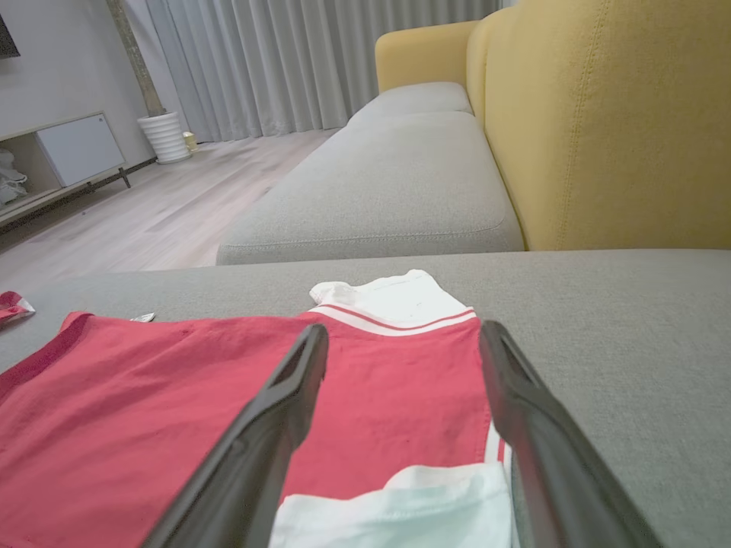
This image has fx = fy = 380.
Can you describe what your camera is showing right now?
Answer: A red and white garment lies spread out on a grey sofa with a yellow backrest, between two dark gripper fingers, with a low cabinet, a white plant pot and grey curtains in the background.
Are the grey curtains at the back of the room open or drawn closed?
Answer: Drawn closed
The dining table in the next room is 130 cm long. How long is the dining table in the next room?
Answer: 130 cm
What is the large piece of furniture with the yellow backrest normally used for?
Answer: Sitting or lounging on
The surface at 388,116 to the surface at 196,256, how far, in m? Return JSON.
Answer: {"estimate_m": 0.95}
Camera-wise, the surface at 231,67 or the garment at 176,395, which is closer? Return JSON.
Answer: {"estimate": "garment at 176,395"}
